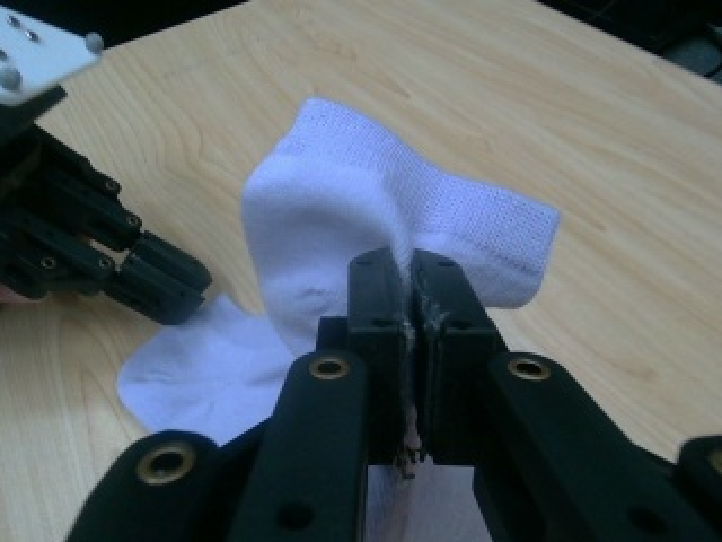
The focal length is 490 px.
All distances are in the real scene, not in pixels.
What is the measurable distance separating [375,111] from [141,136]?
17.4 cm

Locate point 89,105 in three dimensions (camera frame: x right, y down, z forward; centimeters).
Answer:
(-21.5, -13.1, 38.1)

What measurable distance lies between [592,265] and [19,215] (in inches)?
10.92

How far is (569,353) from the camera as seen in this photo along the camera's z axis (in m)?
0.240

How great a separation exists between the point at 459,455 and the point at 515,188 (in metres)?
0.258

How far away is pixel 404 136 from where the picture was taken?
0.345 metres

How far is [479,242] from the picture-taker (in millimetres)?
108

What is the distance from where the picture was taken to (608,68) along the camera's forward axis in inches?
15.51

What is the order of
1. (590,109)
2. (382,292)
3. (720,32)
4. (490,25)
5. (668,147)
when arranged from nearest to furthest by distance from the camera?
(382,292), (668,147), (590,109), (490,25), (720,32)

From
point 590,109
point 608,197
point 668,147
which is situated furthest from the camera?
point 590,109

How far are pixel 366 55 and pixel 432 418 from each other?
39.4 cm

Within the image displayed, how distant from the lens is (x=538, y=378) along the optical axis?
2.74 inches

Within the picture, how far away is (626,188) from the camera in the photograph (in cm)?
30.8

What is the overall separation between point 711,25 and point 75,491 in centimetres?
199.7

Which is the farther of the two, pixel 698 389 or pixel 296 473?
pixel 698 389

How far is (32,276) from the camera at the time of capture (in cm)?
20.0

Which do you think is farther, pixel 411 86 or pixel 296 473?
pixel 411 86

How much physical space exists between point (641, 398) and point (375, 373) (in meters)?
0.199

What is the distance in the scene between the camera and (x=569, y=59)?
1.323 feet

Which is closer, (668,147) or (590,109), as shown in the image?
(668,147)

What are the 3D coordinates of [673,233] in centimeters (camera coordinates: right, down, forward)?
(18.0, -2.2, 28.5)

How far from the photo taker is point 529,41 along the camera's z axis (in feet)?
1.384

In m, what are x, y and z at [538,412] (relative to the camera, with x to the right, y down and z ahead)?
(0.022, 0.018, 0.062)
